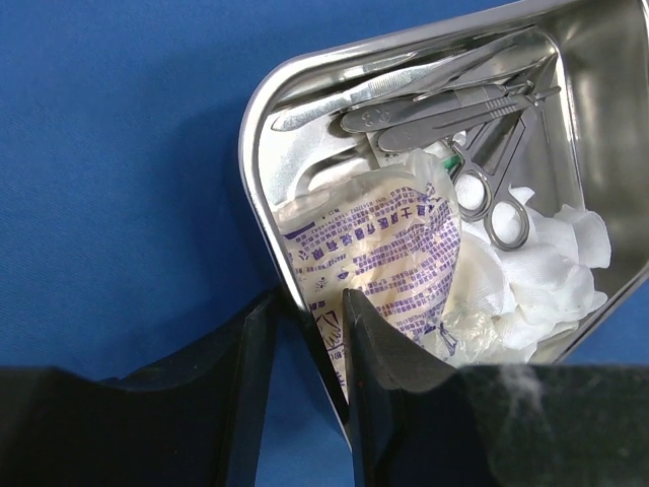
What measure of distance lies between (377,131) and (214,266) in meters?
0.089

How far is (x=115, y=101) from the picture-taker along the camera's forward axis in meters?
0.123

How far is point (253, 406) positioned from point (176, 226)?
6.9 cm

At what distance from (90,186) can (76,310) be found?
0.128 ft

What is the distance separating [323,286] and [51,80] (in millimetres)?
105

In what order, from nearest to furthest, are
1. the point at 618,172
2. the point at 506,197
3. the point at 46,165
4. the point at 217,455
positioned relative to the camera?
1. the point at 217,455
2. the point at 46,165
3. the point at 506,197
4. the point at 618,172

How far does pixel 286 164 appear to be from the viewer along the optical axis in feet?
0.495

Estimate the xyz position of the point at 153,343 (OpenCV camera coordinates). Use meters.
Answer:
(-0.060, 0.032, 0.135)

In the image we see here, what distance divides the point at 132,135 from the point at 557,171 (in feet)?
0.795

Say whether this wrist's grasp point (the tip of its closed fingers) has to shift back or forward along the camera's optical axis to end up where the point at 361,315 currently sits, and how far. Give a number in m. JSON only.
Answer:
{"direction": "back", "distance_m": 0.037}

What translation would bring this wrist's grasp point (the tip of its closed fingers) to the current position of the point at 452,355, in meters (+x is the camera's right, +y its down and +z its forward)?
(0.059, 0.026, 0.015)

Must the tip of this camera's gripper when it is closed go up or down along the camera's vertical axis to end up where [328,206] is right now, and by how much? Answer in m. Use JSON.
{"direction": "up", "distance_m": 0.034}

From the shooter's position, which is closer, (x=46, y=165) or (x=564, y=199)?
(x=46, y=165)

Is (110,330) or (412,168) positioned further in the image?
(412,168)

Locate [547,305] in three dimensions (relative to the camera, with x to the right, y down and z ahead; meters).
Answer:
(0.103, 0.027, 0.185)

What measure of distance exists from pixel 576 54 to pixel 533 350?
182mm

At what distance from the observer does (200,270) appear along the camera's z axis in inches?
5.57

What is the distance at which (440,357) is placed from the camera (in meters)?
0.161

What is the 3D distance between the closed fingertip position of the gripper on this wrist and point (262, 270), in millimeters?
21

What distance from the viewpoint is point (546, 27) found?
0.747 ft

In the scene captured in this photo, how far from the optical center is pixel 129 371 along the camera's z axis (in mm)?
132

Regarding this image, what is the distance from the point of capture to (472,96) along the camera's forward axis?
0.660 ft

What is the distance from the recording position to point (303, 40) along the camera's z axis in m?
0.155

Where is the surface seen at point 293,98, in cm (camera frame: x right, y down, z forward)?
(-1.3, -5.6, 14.7)

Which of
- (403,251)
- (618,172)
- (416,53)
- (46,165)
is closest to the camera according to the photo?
(46,165)

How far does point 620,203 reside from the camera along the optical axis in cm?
25.9
